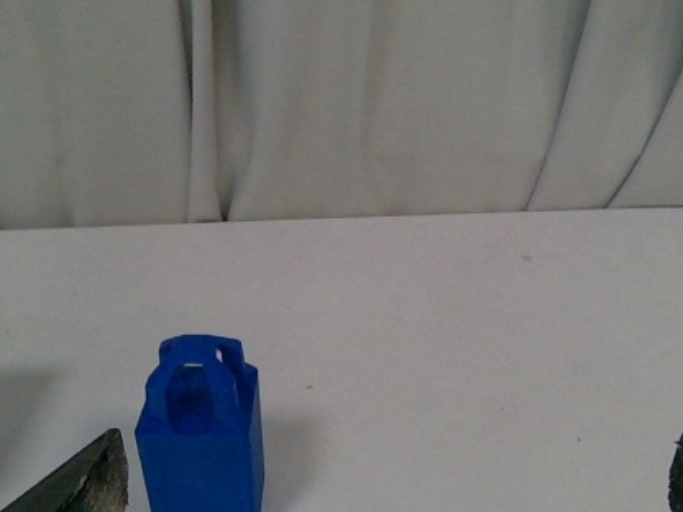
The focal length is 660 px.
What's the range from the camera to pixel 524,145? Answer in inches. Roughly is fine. I'd estimate 24 in.
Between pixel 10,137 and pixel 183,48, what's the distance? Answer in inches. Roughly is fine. My estimate is 7 in.
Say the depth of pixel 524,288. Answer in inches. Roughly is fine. 20 in or so.
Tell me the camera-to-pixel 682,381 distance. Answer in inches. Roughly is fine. That's 16 in.
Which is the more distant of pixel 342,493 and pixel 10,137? Pixel 10,137 is further.
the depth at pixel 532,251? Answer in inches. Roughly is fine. Approximately 23 in.
